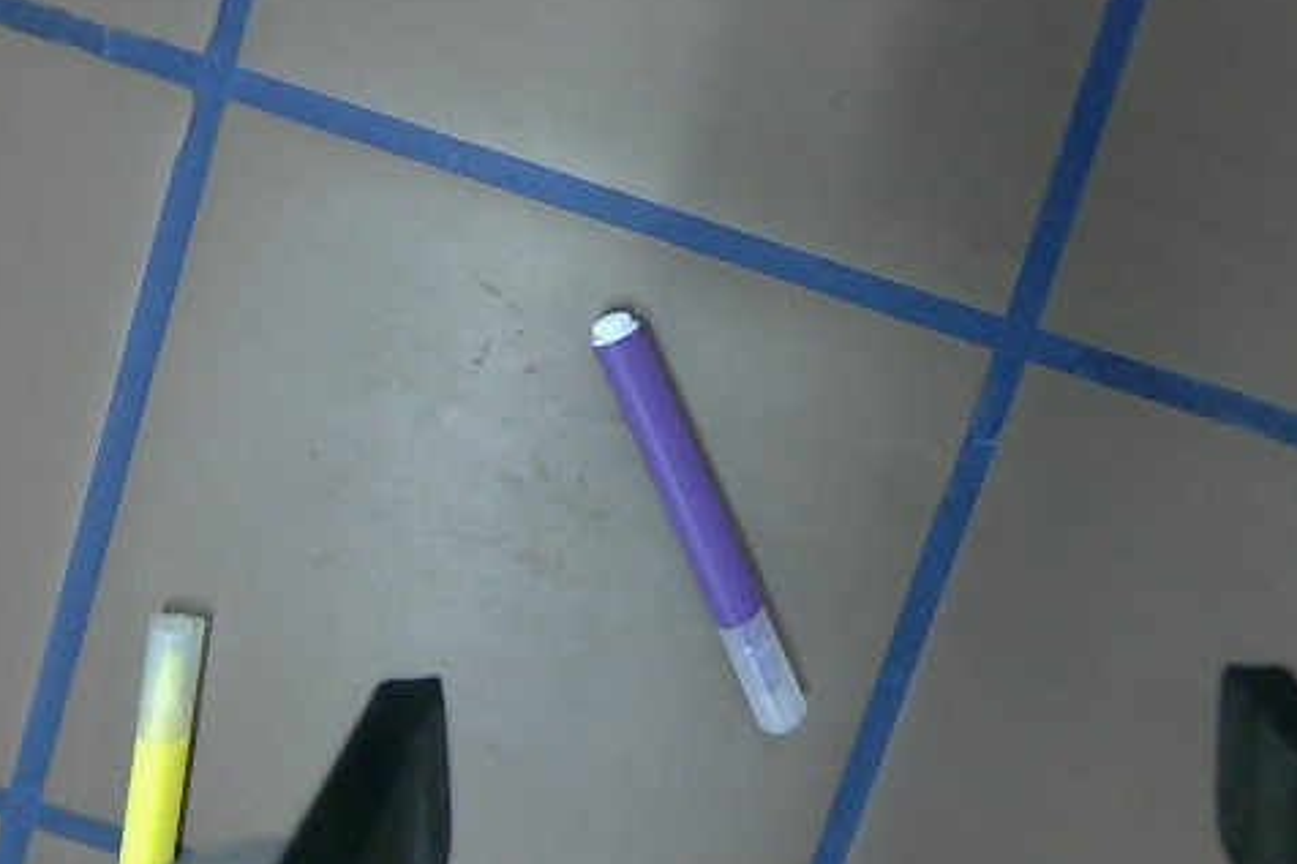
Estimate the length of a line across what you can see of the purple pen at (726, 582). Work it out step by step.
Actual size ≈ 13.8 cm
Endpoints: (610, 315), (791, 730)
Apparent size = √((791 - 610)² + (730 - 315)²) = 453 px
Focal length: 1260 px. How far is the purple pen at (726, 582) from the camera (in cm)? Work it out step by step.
Depth = focal length · actual size / apparent size = 1260 · 13.8 / 453 = 38.4 cm
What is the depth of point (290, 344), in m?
0.370
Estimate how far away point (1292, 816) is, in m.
0.126
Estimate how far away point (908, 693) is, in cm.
38.7
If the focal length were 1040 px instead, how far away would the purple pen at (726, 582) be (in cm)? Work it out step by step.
Depth = focal length · actual size / apparent size = 1040 · 13.8 / 453 = 31.7 cm
